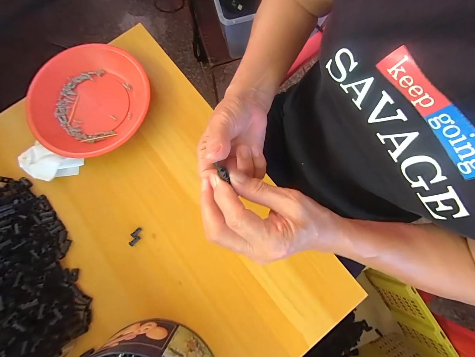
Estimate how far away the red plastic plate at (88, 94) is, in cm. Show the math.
Opposite edges: (25, 101), (150, 101)
True size ≈ 20.8 cm
Apparent size = 150 - 25 = 125 px
Focal length ≈ 220 px
Distance = focal length * true size / apparent size = 220 * 20.8 / 125 = 36.6 cm
